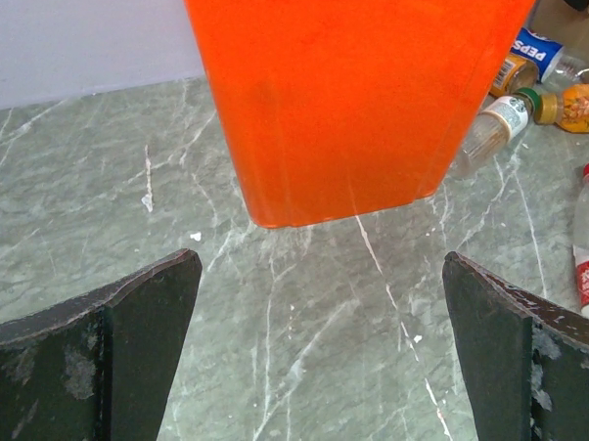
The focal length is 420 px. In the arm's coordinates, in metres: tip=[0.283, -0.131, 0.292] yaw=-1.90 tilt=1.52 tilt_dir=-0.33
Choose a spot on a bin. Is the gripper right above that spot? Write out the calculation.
Bin: at (351, 57)
Going straight down, the gripper lands at: (309, 414)
Error right in the picture ≈ 0.018 m
Error up in the picture ≈ 0.187 m
Picture right, in the arm's axes = (cos(yaw), sin(yaw)) = (cos(-1.90), sin(-1.90)) = (-0.323, -0.946)
Picture up, in the arm's axes = (-sin(yaw), cos(yaw)) = (0.946, -0.323)
Move = error right × picture right + error up × picture up = 0.018 × (-0.323, -0.946) + 0.187 × (0.946, -0.323) = (0.171, -0.077) m
Target = tip + move = (0.283, -0.131) + (0.171, -0.077) = (0.454, -0.208) m
Distance to move = √(0.171² + (-0.077)²) = 0.188 m
Lined up (within 0.02 m)? 0.188 ≥ 0.02, so no
